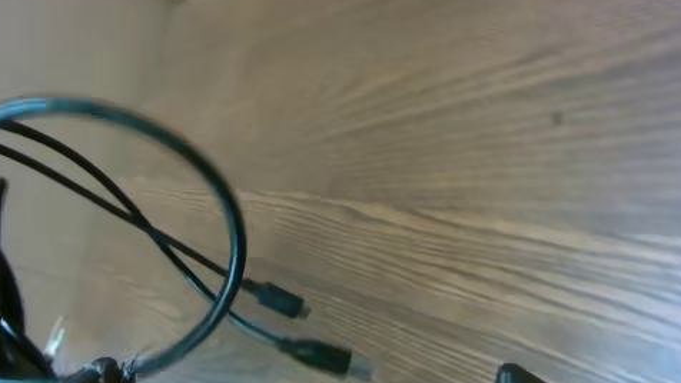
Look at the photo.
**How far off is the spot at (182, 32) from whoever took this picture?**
88.9 centimeters

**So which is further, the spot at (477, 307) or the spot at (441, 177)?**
the spot at (441, 177)

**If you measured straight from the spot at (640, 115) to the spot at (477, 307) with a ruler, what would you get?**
14.4 centimeters

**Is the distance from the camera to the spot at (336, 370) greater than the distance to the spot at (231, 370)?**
no

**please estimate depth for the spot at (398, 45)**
42.9 centimeters

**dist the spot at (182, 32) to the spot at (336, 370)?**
75.7 centimeters

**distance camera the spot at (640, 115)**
26.7 centimeters

